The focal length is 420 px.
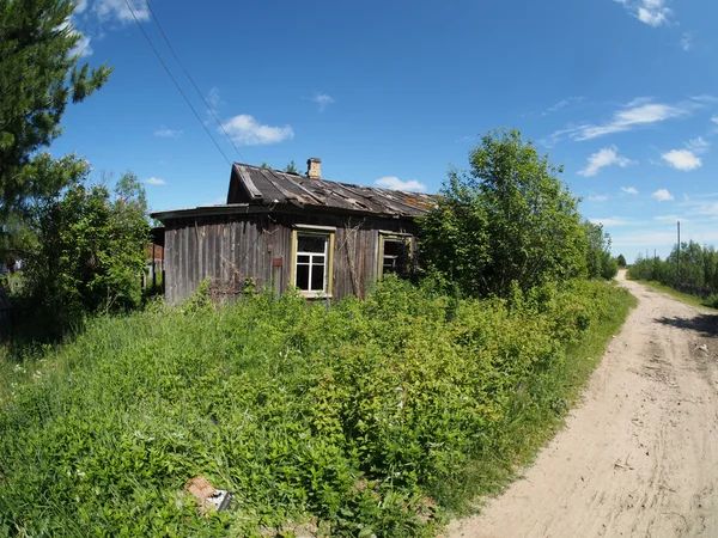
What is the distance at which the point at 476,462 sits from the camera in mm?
4117

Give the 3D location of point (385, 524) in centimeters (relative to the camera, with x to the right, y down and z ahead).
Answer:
(20, 188, 312)

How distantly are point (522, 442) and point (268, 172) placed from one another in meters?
10.8

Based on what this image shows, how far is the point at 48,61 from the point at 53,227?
411 centimetres

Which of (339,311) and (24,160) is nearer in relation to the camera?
(24,160)

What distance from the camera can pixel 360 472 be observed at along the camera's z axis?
3.41 m

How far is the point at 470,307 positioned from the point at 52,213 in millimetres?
8844

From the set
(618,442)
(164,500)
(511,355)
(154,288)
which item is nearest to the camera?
(164,500)

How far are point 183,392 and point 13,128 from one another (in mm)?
4706

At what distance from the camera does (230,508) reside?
3021 mm

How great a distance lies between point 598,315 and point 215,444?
11.8 meters

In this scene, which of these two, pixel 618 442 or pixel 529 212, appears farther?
pixel 529 212

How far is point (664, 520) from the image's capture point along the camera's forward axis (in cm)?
359

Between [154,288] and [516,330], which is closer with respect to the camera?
[516,330]

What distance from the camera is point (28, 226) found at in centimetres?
636

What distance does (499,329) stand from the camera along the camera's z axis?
21.7 feet

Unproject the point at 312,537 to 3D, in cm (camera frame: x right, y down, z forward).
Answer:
(-33, 191, 303)

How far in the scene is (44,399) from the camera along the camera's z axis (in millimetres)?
4352

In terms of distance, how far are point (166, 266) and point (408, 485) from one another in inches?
333

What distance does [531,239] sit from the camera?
10359 millimetres

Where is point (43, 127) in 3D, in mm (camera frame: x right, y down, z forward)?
(-4637, -2086, 6242)

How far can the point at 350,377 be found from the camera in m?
4.40

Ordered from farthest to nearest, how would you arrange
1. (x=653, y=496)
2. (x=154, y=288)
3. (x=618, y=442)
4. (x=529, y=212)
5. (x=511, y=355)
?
(x=154, y=288) > (x=529, y=212) > (x=511, y=355) > (x=618, y=442) > (x=653, y=496)
